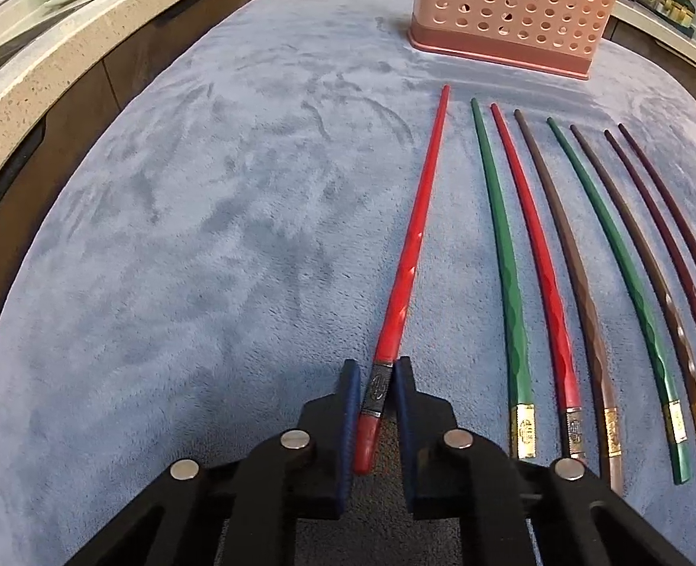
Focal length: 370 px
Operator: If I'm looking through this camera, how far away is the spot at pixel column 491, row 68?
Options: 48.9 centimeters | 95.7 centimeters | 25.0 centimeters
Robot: 25.0 centimeters
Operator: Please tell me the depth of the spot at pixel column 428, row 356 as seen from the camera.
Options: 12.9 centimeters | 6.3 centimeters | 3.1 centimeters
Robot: 12.9 centimeters
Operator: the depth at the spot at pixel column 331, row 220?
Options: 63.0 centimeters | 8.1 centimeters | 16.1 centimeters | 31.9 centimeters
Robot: 16.1 centimeters
